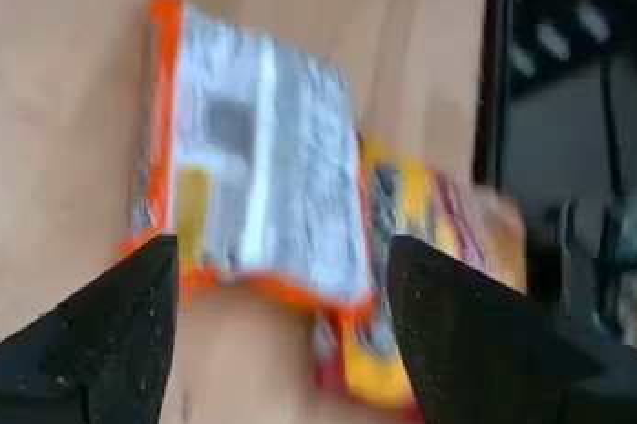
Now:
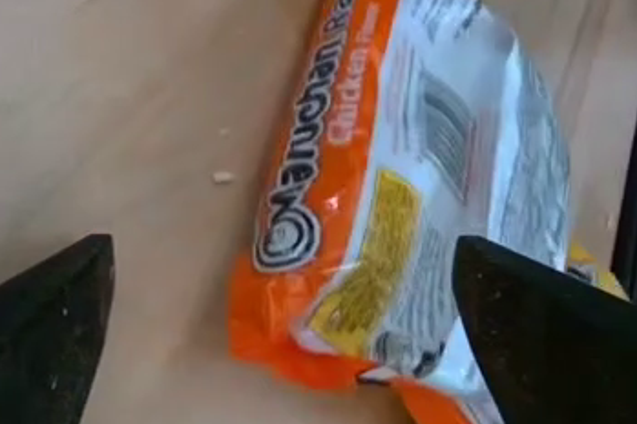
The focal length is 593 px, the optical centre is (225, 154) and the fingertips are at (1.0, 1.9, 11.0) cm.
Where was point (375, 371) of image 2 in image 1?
[221, 277]
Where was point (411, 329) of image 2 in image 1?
[220, 245]
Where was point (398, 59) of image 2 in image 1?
[184, 95]
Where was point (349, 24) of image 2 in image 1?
[154, 83]
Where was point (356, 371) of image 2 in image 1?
[211, 281]
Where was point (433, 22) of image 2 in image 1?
[208, 59]
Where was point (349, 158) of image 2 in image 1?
[161, 168]
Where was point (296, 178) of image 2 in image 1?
[142, 186]
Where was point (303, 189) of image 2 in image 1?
[145, 191]
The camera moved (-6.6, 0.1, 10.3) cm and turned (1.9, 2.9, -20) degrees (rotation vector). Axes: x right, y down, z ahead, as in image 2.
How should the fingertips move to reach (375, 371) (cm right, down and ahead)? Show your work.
Match in image 1: (221, 277)
Lens distortion: small
With the camera's turn undone = (221, 277) rotated by (-1.9, -2.9, 20) degrees = (146, 284)
Disparity in x = 146 - 375 = -229 px
Pixels from centre = 146 - 225 = -79 px
Depth = (focal length × move right - pixels from centre × move ahead) / disparity = (593 × (-6.6) - (-79) × 10.3) / (-229) = (-3913.8 - (-813.7)) / (-229) = -3100.1 / (-229) = 13.5 cm
Right of the camera = (x - centre x) × depth / focal length = (375 - 225) × 13.5 / 593 = 3.4 cm
Down from the camera = (y - centre y) × depth / focal length = (371 - 154) × 13.5 / 593 = 4.9 cm
From the fingertips = (right, down, depth) - fingertips = (3.4, 4.9, 13.5) - (1.0, 1.9, 11.0) = (2.4, 3.0, 2.5) cm
Is that point where the fingertips would close? no
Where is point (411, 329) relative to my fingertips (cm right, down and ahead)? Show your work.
Match in image 1: (220, 245)
Lens distortion: small
With the camera's turn undone = (220, 245) rotated by (-1.9, -2.9, 20) degrees = (156, 253)
Disparity in x = 156 - 411 = -255 px
Pixels from centre = 156 - 225 = -69 px
Depth = (focal length × move right - pixels from centre × move ahead) / disparity = (593 × (-6.6) - (-69) × 10.3) / (-255) = (-3913.8 - (-710.7)) / (-255) = -3203.1 / (-255) = 12.6 cm
Right of the camera = (x - centre x) × depth / focal length = (411 - 225) × 12.6 / 593 = 4.0 cm
Down from the camera = (y - centre y) × depth / focal length = (329 - 154) × 12.6 / 593 = 3.7 cm
From the fingertips = (right, down, depth) - fingertips = (4.0, 3.7, 12.6) - (1.0, 1.9, 11.0) = (3.0, 1.8, 1.6) cm
Is that point where the fingertips would close? no
